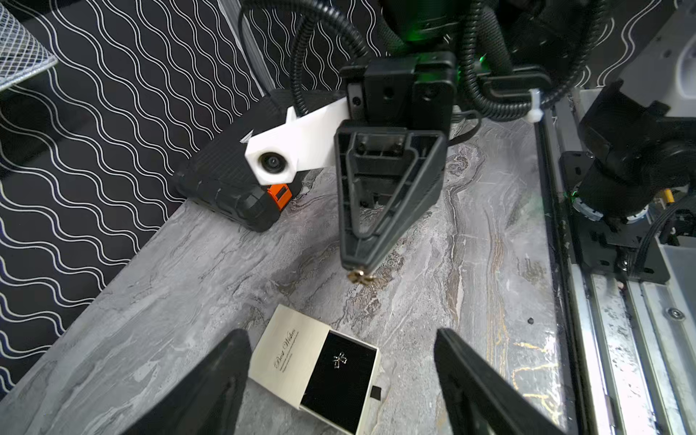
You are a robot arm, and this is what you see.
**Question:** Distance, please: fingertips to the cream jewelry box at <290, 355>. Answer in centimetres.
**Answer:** 22.0

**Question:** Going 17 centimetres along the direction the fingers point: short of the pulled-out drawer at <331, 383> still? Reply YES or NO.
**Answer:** NO

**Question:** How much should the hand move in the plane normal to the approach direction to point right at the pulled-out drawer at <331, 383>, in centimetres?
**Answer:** 1.2 left, then 18.6 down

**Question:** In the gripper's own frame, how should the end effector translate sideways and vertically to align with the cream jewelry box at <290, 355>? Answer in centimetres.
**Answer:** 6.0 left, then 17.9 down

